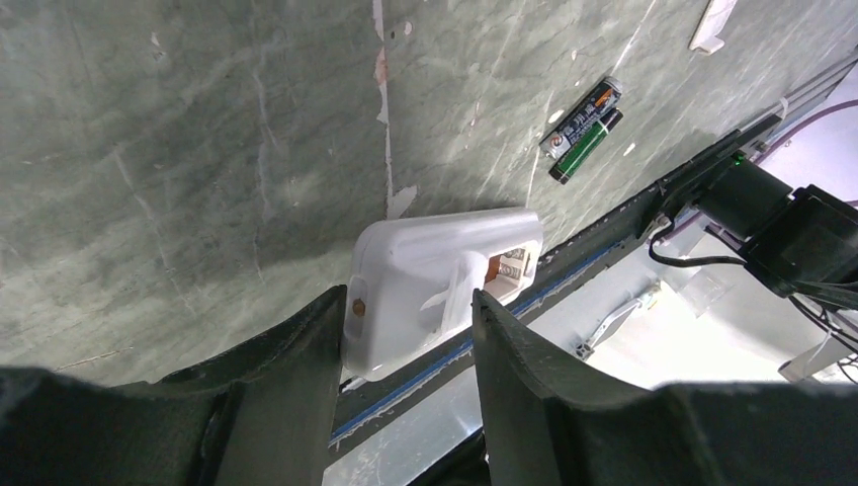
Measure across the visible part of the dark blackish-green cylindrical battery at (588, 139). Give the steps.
Physical span ≈ 4.1 cm
Edge pixels: (556, 178), (615, 109)
Apparent span = √((615 − 556)² + (178 − 109)²) = 91 px
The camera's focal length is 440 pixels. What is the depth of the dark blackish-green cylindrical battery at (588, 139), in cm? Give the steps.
Distance from the camera = focal length × physical span ÷ apparent span = 440 × 4.1 ÷ 91 = 19.8 cm
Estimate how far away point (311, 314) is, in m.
0.113
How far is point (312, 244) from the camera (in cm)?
15.0
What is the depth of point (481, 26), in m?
0.128
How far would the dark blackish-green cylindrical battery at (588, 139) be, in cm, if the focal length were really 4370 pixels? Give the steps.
Distance from the camera = focal length × physical span ÷ apparent span = 4370 × 4.1 ÷ 91 = 196.9 cm
